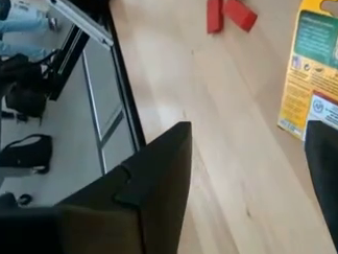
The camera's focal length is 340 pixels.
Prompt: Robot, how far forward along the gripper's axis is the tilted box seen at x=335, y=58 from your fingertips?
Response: approximately 5.1 in

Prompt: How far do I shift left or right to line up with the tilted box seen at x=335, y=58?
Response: right: 2.7 in

